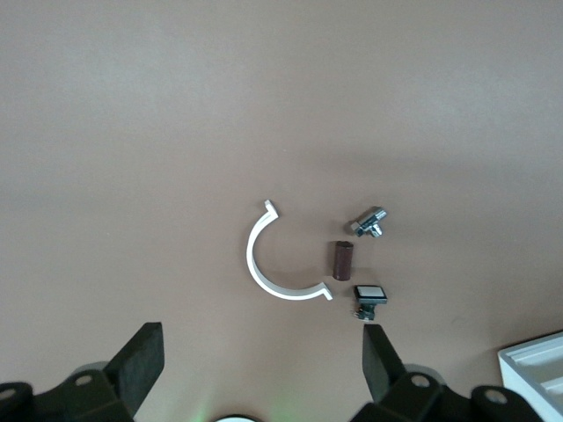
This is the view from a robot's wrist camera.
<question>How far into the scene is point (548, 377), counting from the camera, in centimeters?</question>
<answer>58.2 cm.</answer>
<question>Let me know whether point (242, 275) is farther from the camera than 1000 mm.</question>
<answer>No.</answer>
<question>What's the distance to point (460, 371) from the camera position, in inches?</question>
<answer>25.9 in.</answer>
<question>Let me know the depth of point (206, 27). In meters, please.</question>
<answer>0.474 m.</answer>
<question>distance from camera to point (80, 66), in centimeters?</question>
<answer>48.1 cm.</answer>
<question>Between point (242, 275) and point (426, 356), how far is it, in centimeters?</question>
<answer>38.5 cm.</answer>
